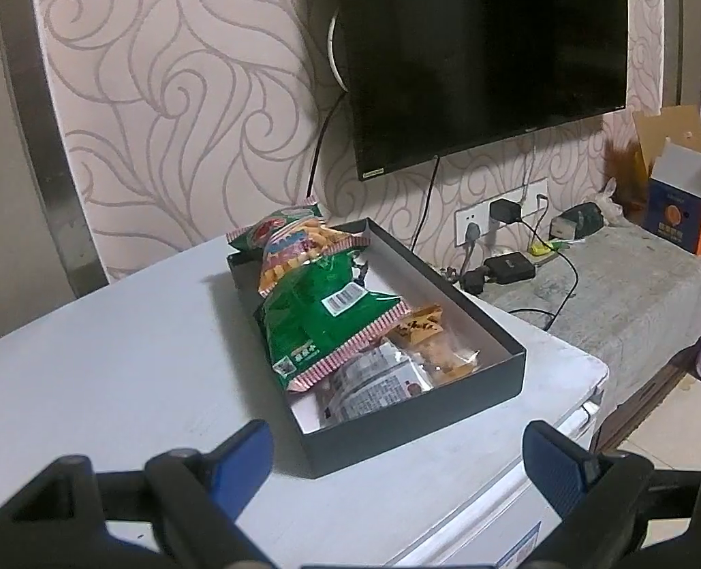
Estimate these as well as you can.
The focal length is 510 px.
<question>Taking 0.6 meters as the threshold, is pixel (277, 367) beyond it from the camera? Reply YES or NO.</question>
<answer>NO.</answer>
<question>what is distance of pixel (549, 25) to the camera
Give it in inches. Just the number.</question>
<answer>37.4</answer>
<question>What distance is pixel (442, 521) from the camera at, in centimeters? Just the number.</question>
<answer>28.3</answer>
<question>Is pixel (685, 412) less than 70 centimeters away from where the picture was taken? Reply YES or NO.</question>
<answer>NO.</answer>
